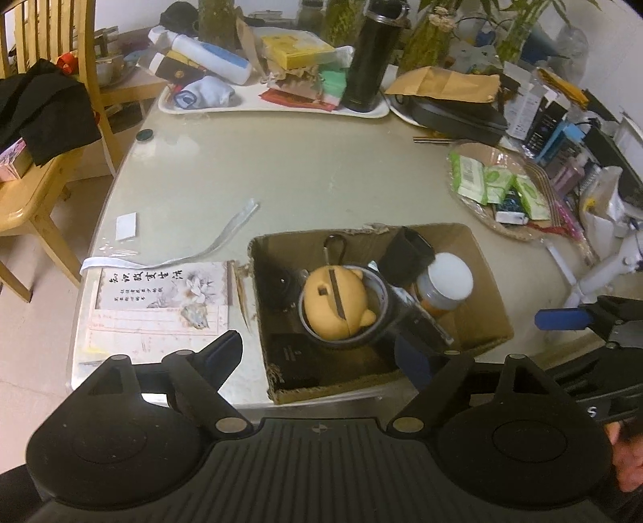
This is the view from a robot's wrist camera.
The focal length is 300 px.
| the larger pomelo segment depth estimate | not in frame |
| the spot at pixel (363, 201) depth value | 15.4in |
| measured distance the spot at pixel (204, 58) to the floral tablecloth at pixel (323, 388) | not in this picture |
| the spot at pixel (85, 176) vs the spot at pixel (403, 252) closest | the spot at pixel (403, 252) |
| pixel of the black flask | (372, 56) |
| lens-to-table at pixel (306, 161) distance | 16.2in |
